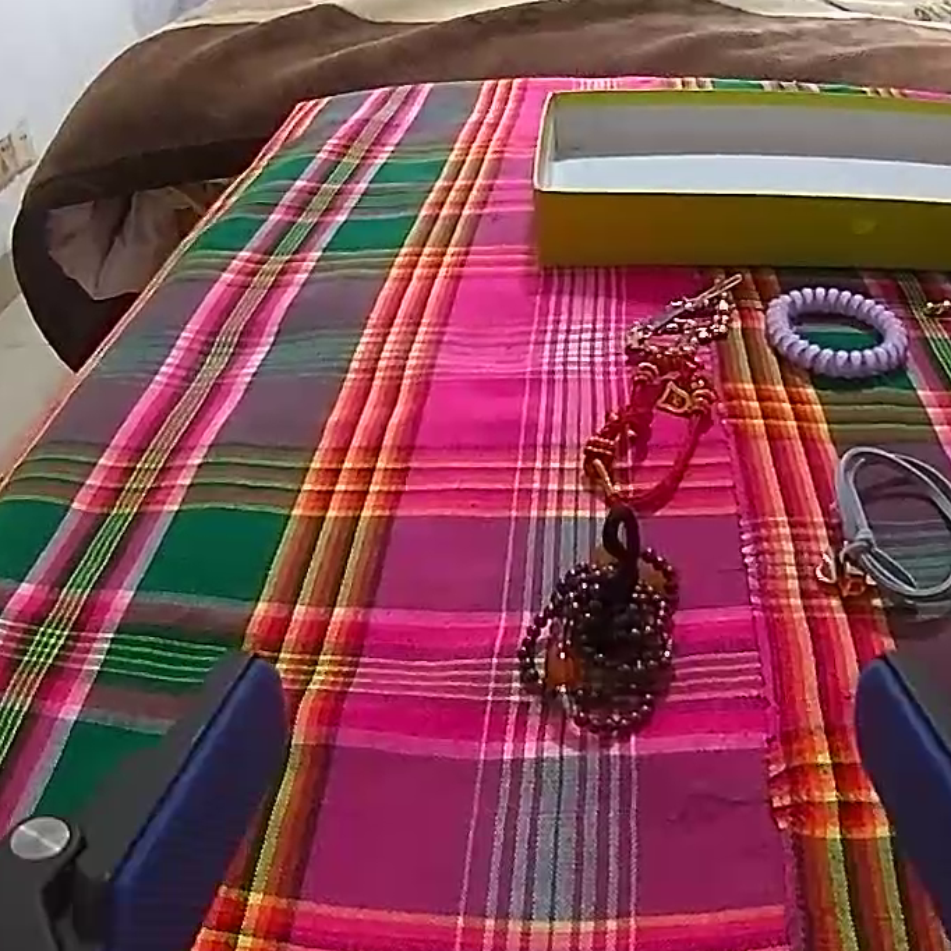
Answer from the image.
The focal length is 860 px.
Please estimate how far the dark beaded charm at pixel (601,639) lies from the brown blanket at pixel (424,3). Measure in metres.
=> about 0.983 m
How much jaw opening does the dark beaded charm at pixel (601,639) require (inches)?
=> about 1.3 in
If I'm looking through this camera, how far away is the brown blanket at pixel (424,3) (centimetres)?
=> about 96.3 cm
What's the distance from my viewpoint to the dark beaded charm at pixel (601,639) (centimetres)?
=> about 19.0 cm
